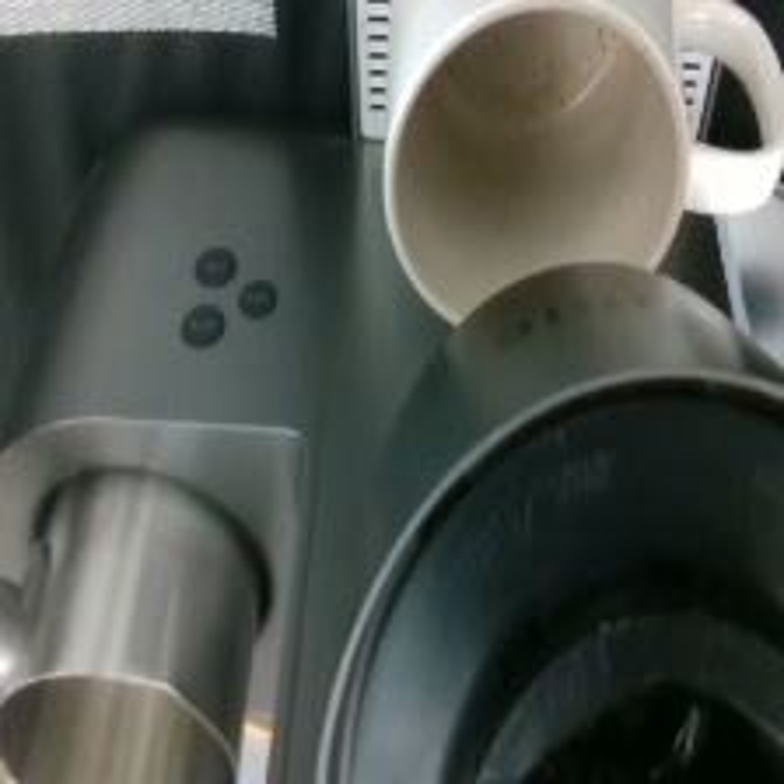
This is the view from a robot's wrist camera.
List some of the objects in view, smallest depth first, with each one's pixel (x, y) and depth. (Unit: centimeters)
1. metal cylinder: [134, 663]; 29.3 cm
2. white mug: [526, 138]; 35.0 cm

